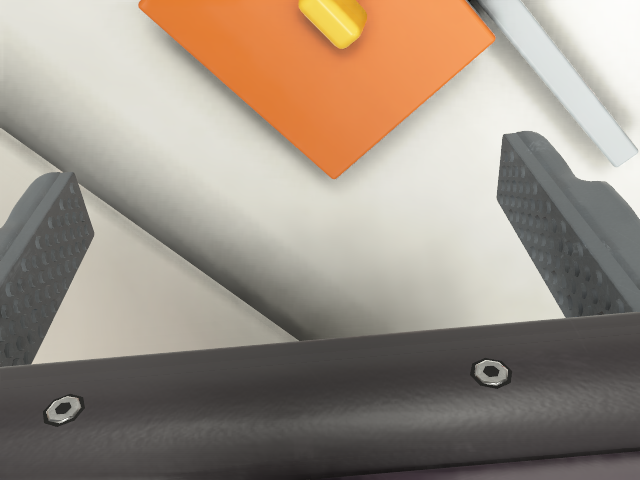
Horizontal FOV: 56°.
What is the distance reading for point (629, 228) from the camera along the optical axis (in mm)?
116

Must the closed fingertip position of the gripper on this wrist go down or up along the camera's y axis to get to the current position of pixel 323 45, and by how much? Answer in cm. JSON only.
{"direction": "up", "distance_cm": 7.0}

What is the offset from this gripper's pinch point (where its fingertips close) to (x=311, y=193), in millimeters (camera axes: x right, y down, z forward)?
(3, -12, 189)

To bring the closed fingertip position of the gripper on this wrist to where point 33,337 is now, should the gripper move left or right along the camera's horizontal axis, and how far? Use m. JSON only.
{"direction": "left", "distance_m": 0.052}

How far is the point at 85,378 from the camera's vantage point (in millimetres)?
76

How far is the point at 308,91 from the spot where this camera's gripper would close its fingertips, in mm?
126

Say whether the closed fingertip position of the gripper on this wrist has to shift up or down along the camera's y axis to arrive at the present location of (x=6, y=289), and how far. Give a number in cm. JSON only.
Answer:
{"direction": "down", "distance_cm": 2.4}

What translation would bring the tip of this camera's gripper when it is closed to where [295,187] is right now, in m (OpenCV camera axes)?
(-0.007, -0.016, 0.187)

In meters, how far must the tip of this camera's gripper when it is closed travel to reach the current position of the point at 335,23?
0.112

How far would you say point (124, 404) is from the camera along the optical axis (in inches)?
2.82

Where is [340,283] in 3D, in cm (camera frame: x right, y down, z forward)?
(1.3, 2.8, 39.0)

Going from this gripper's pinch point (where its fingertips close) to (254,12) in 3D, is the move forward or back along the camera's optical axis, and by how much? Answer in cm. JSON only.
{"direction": "forward", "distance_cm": 9.5}

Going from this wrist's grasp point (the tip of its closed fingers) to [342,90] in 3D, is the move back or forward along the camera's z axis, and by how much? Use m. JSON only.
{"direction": "forward", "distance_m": 0.114}

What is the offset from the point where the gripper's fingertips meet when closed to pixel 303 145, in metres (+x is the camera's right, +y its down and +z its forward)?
(0.000, -0.031, 0.130)

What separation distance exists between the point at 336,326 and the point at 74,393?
34.3 cm

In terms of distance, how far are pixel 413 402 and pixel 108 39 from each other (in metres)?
0.287

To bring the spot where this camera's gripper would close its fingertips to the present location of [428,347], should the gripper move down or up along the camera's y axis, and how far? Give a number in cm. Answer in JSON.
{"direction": "down", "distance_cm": 2.8}

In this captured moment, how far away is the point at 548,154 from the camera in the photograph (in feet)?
0.472

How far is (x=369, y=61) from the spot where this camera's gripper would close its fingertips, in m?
0.128
